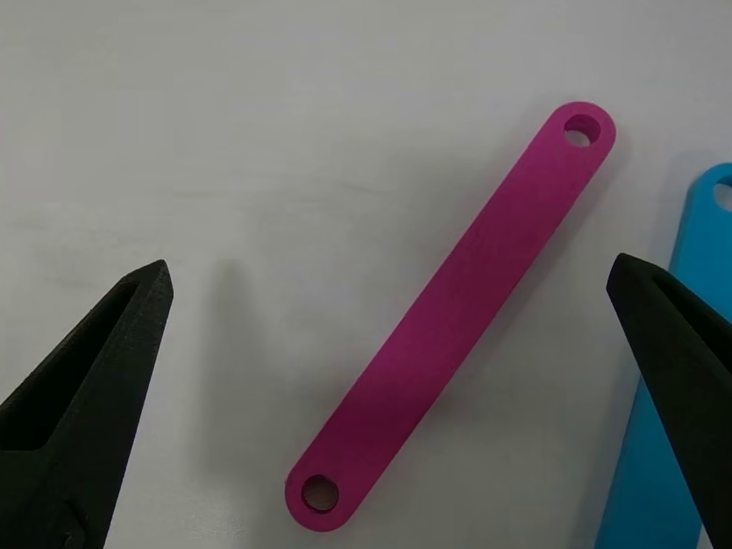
If someone looks at a mirrored copy of this photo, which side, left or right, should they search for the blue strip @ column 647, row 538?
[1] right [2] left
Answer: 2
To pan the camera from the pink strip @ column 398, row 387 toward the blue strip @ column 647, row 538, which way should it not turn, left or right?
[1] left [2] right
Answer: 1
